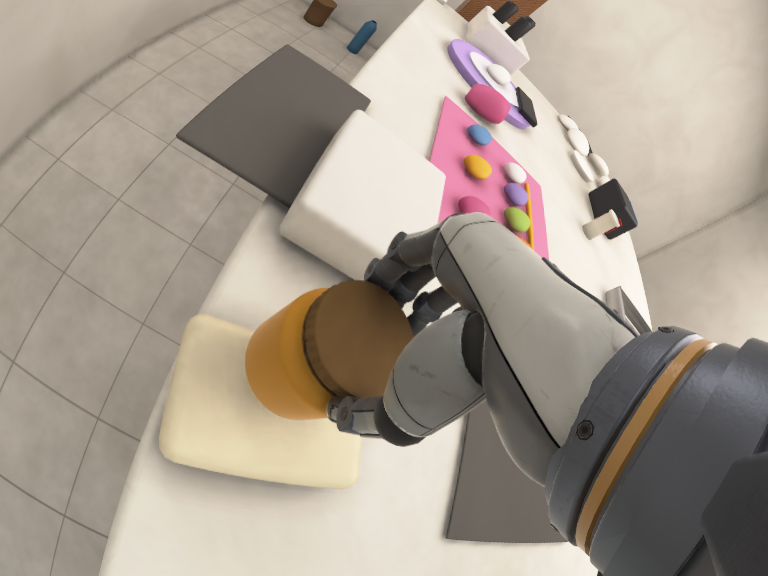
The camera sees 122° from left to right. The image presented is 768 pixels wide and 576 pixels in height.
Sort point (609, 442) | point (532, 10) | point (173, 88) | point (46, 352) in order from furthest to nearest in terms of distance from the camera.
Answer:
point (532, 10)
point (173, 88)
point (46, 352)
point (609, 442)

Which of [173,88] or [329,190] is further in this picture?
[173,88]

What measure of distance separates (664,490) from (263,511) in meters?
0.317

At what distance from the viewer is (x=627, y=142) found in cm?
223.8

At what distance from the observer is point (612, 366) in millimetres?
64

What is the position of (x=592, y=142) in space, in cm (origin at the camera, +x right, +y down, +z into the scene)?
(164.0, -114.4, 235.6)

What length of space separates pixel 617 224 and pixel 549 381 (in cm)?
111.9

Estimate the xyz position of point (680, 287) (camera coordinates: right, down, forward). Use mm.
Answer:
(2755, -5, 2566)

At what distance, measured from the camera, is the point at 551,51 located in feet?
6.232

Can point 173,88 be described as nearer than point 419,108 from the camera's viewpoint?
No

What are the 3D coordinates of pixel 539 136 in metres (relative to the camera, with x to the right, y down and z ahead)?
(0.555, -0.541, 1.130)

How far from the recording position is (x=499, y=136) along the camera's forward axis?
87.2cm

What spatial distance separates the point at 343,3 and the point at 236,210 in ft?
6.174

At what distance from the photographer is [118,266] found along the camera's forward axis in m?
0.863

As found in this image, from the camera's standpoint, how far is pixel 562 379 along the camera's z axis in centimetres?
6.9

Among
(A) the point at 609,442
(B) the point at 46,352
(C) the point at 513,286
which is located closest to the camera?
(A) the point at 609,442

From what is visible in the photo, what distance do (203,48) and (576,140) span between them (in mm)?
1810

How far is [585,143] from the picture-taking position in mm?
1411

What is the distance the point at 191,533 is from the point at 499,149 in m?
0.914

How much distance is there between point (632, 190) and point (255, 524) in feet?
11.201

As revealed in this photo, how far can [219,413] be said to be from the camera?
23.4 centimetres

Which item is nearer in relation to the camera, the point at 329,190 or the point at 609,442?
the point at 609,442

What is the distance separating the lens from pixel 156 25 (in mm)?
1084
